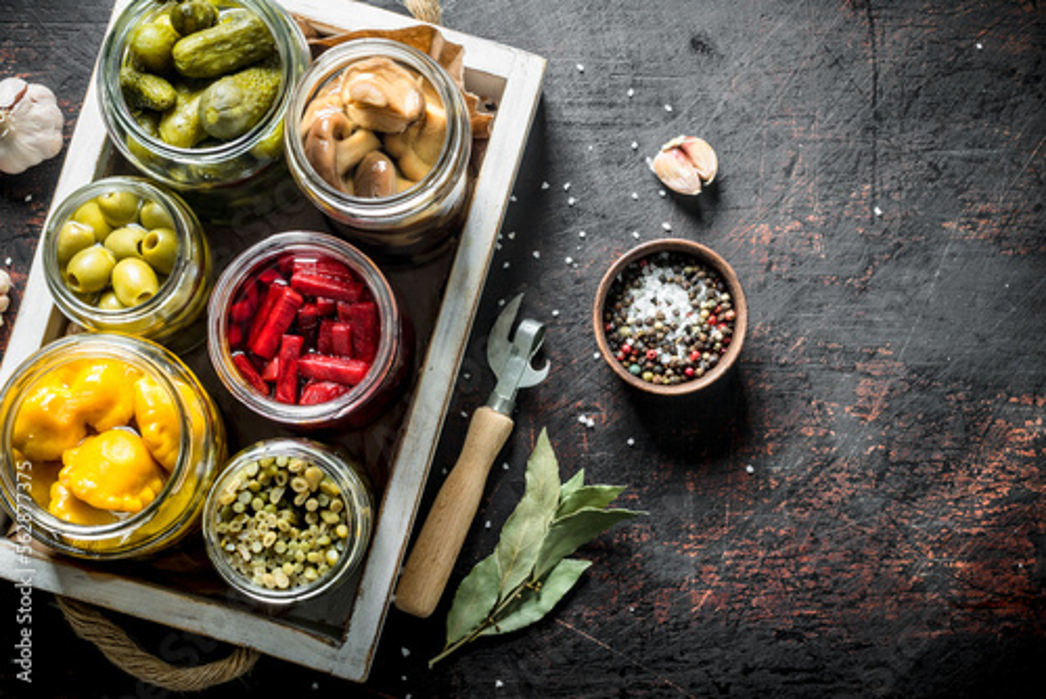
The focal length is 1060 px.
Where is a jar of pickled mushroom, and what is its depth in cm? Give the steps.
Pixel: (381, 147)
Edges: (344, 44), (423, 256)
Apparent size = √((423 - 344)² + (256 - 44)²) = 226 px
True size ≈ 9.1 cm
Depth = focal length · true size / apparent size = 1060 · 9.1 / 226 = 42.7 cm
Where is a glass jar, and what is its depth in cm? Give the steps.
Pixel: (408, 206)
Edges: (344, 44), (425, 256)
Apparent size = √((425 - 344)² + (256 - 44)²) = 227 px
True size ≈ 9.2 cm
Depth = focal length · true size / apparent size = 1060 · 9.2 / 227 = 43.0 cm
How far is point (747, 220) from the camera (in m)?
0.57
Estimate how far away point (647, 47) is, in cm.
57.0
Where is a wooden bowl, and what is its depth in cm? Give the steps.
Pixel: (697, 258)
Edges: (668, 394), (680, 239)
Apparent size = √((680 - 668)² + (394 - 239)²) = 155 px
True size ≈ 7.9 cm
Depth = focal length · true size / apparent size = 1060 · 7.9 / 155 = 54.0 cm
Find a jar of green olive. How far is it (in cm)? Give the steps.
Pixel: (130, 262)
Edges: (59, 206), (206, 329)
Apparent size = √((206 - 59)² + (329 - 206)²) = 192 px
True size ≈ 7.9 cm
Depth = focal length · true size / apparent size = 1060 · 7.9 / 192 = 43.6 cm
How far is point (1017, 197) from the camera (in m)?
0.58
